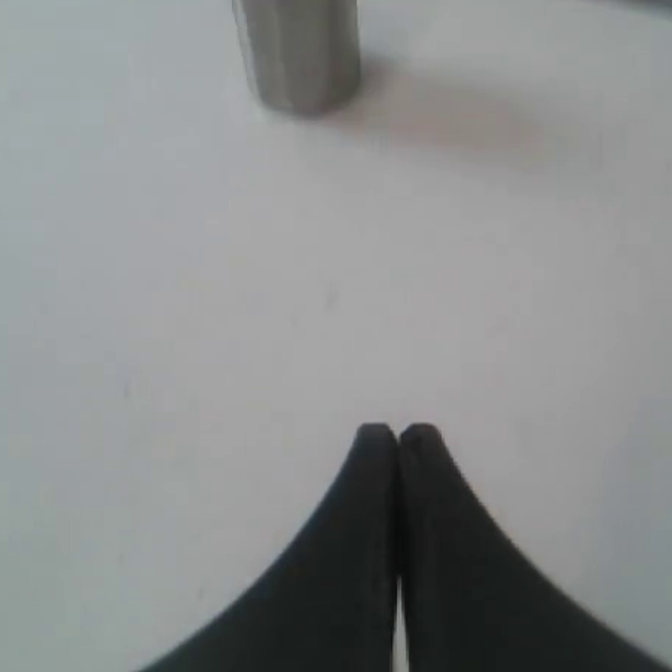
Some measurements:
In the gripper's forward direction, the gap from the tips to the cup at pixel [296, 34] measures 31.5 centimeters.
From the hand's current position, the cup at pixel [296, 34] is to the left.
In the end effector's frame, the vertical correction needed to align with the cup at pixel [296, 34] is 5.8 centimeters up.
